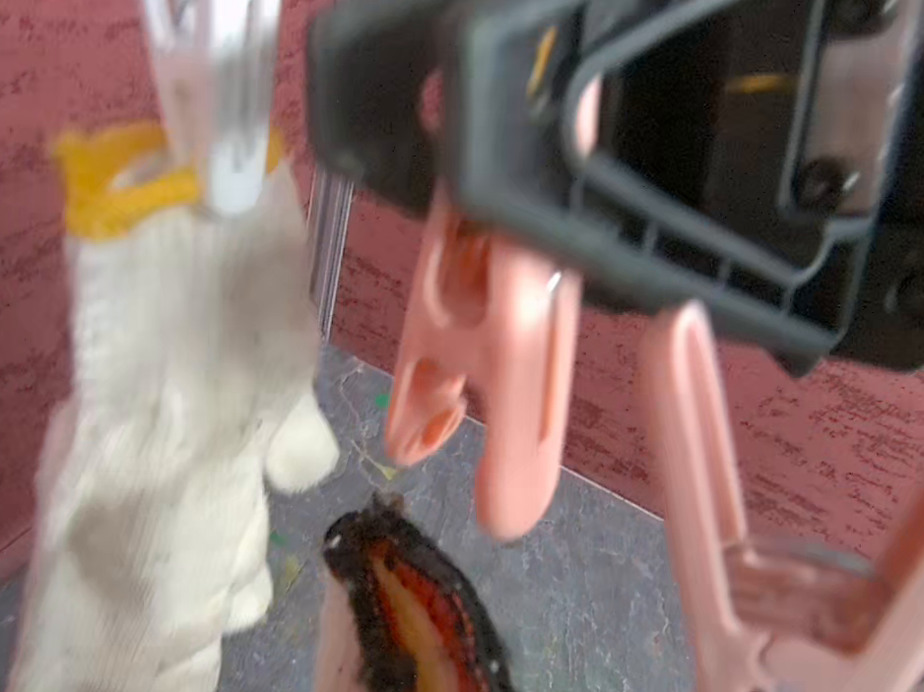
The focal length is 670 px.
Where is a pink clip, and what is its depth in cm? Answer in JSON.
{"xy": [492, 316], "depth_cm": 7.9}
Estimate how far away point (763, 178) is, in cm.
9.6
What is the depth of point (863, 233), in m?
0.10
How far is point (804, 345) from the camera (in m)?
0.10
